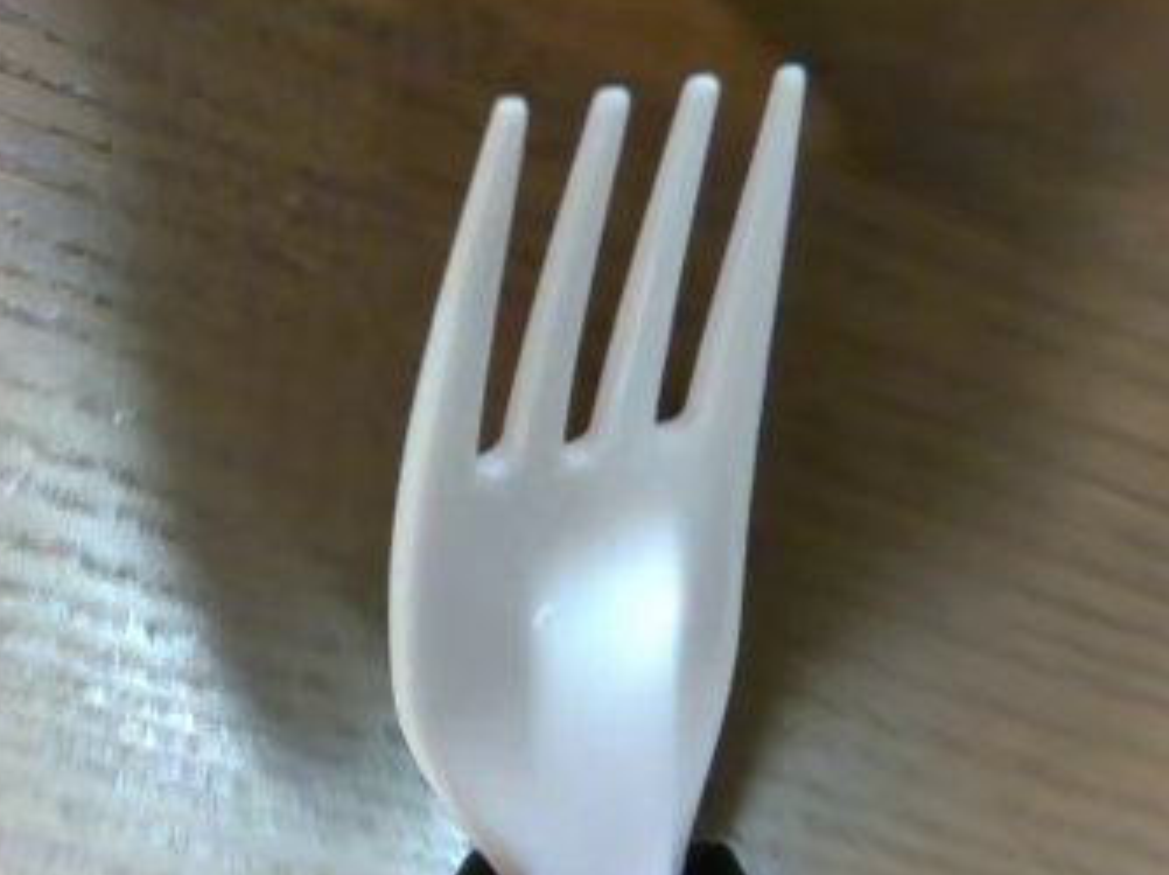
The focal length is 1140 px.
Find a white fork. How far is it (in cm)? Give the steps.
Pixel: (572, 540)
Edge pixels: (393, 567), (741, 609)
Apparent size = sqrt((741 - 393)^2 + (609 - 567)^2) = 351 px
Real size ≈ 2.6 cm
Depth = focal length * real size / apparent size = 1140 * 2.6 / 351 = 8.4 cm
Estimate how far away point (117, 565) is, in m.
0.09
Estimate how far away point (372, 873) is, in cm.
10.2
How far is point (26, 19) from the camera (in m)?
0.07
